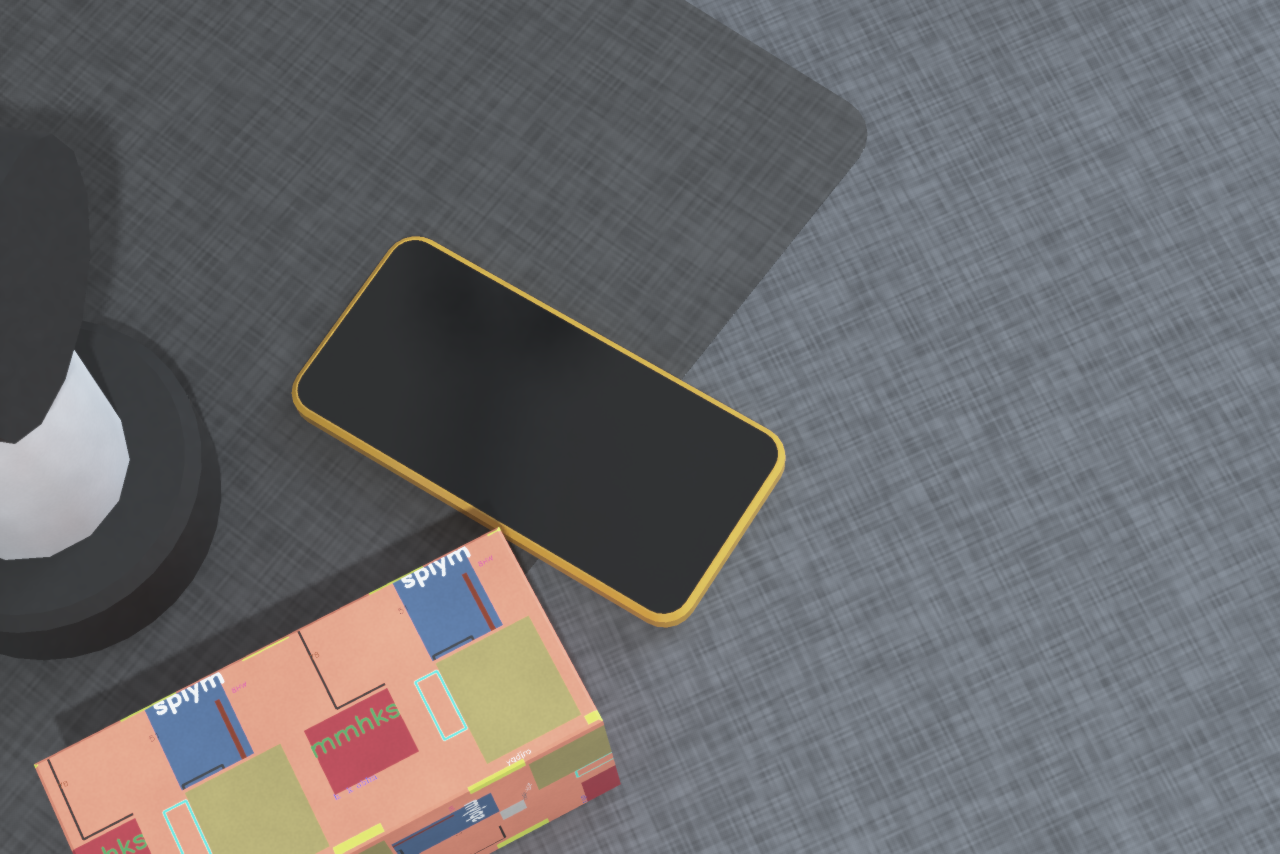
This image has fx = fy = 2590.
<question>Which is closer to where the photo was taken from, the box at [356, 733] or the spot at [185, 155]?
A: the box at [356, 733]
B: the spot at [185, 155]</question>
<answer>A: the box at [356, 733]</answer>
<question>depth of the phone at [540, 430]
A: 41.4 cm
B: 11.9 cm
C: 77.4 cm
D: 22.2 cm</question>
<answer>C: 77.4 cm</answer>
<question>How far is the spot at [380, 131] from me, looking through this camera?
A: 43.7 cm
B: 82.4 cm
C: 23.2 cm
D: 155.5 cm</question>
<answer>B: 82.4 cm</answer>
